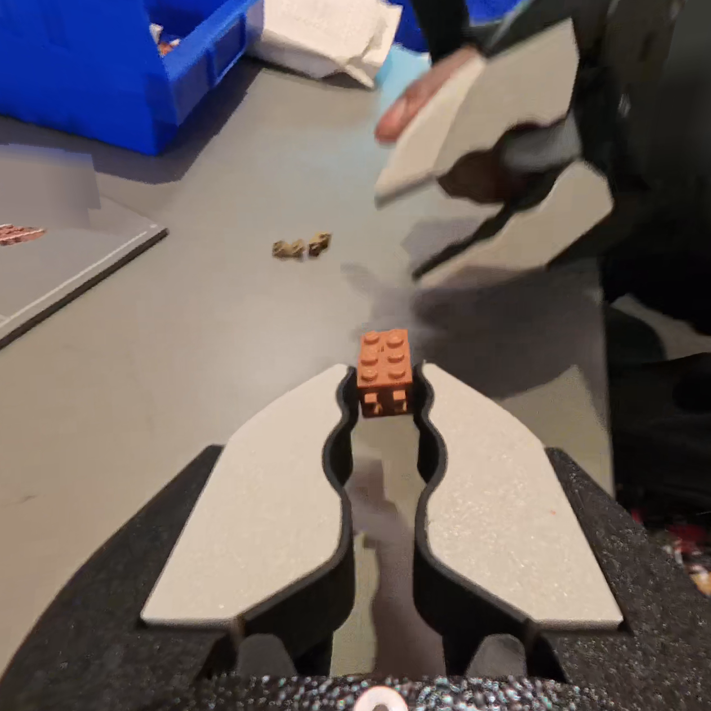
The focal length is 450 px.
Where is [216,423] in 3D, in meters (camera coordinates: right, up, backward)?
(-0.058, -0.031, -0.194)

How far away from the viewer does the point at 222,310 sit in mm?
239

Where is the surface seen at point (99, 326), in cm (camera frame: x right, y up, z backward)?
(-11.6, 1.1, -21.9)

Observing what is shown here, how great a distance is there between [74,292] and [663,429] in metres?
0.321

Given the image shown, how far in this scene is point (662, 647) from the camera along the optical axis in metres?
0.052

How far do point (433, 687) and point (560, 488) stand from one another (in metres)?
0.045

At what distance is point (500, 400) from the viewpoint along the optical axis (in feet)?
0.756

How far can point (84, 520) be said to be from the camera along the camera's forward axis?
0.160m

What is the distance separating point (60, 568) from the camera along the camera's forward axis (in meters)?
0.149

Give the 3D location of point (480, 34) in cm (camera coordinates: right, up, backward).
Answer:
(5.2, 12.7, -19.8)

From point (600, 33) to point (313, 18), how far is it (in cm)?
33.7

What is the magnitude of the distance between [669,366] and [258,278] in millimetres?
287

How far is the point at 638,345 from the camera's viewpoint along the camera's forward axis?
1.127ft

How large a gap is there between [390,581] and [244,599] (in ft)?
0.379

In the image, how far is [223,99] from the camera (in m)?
0.387

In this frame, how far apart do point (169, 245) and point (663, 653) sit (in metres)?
0.271

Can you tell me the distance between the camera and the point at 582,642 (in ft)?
0.176

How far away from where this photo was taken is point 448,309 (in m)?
0.271
